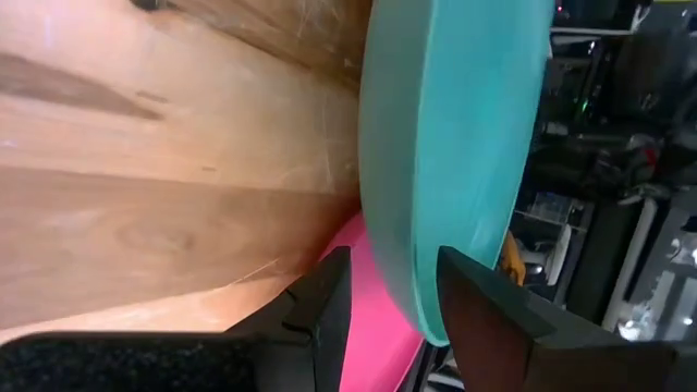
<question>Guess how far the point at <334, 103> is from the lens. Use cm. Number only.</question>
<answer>17.5</answer>
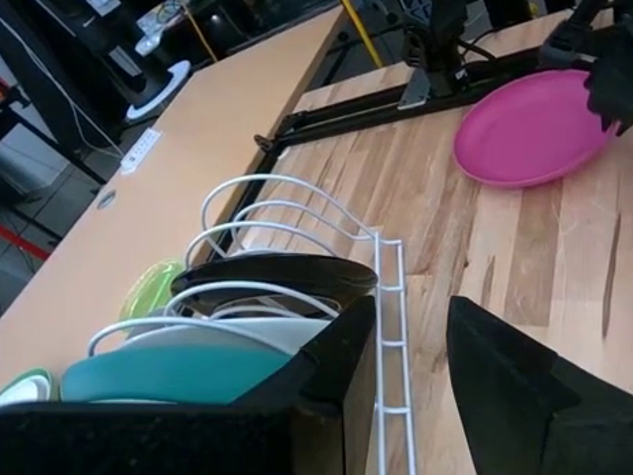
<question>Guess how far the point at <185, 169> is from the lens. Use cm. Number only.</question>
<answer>117.5</answer>
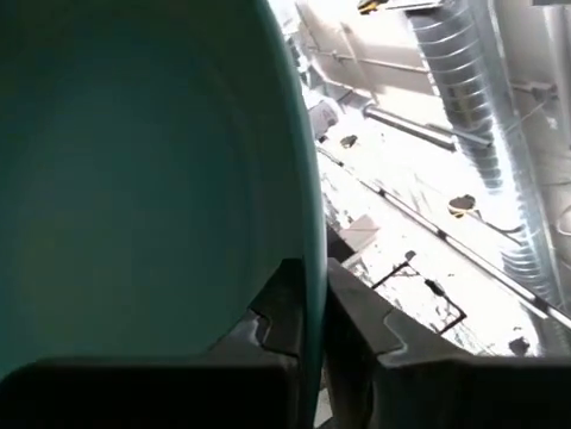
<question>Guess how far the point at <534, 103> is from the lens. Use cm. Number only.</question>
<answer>297.0</answer>
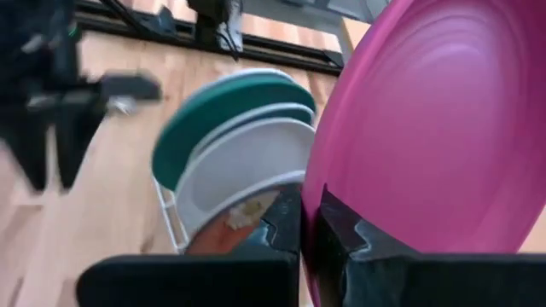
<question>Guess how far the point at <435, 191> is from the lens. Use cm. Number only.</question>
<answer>15.4</answer>
